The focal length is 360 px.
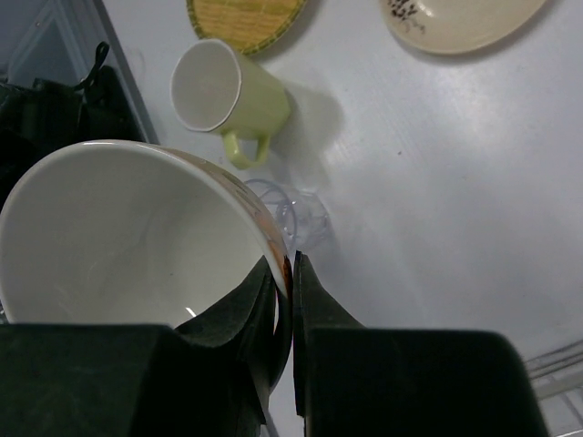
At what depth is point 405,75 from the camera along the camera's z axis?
345mm

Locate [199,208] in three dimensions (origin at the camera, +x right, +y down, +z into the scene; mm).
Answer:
(-47, -4, 170)

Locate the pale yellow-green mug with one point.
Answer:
(232,96)

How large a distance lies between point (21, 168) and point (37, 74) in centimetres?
37.3

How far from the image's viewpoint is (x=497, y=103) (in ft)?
1.015

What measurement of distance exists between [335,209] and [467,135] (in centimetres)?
14.6

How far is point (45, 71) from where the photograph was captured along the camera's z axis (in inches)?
24.74

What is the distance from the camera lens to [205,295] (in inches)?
7.19

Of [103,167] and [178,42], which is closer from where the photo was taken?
[103,167]

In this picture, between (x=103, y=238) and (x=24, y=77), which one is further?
(x=24, y=77)

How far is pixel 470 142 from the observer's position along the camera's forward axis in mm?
321

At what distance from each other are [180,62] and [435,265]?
1.007 feet

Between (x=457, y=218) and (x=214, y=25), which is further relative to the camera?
(x=214, y=25)

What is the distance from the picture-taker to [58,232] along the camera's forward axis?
0.149 meters

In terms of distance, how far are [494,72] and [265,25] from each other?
243mm

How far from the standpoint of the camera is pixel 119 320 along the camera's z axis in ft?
0.566

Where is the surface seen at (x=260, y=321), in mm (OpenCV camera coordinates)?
(-9, 24, 82)

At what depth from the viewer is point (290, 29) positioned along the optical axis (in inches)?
15.76
